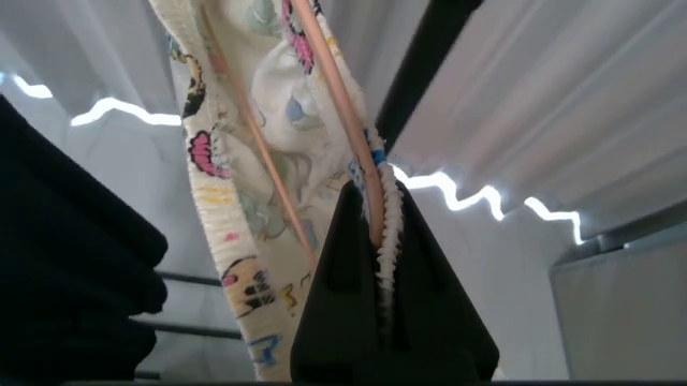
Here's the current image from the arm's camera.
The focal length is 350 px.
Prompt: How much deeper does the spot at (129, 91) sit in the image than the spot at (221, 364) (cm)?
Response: The spot at (129, 91) is farther by 18.3 cm.

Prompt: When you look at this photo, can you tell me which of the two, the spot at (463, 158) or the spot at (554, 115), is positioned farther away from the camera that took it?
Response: The spot at (463, 158), by depth.

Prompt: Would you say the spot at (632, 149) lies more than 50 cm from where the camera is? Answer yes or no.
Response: Yes

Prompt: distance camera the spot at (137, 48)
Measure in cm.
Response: I'd estimate 98.6 cm.

